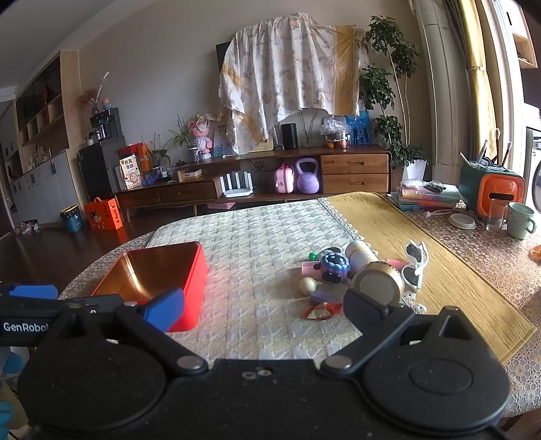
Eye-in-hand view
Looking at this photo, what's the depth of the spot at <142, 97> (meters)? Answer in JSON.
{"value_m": 2.07}
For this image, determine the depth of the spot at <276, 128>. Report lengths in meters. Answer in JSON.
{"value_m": 1.95}
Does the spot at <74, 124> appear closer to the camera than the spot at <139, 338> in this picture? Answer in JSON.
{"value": false}
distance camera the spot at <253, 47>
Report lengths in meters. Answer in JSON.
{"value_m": 1.62}
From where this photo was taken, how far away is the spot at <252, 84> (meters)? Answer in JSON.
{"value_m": 1.77}
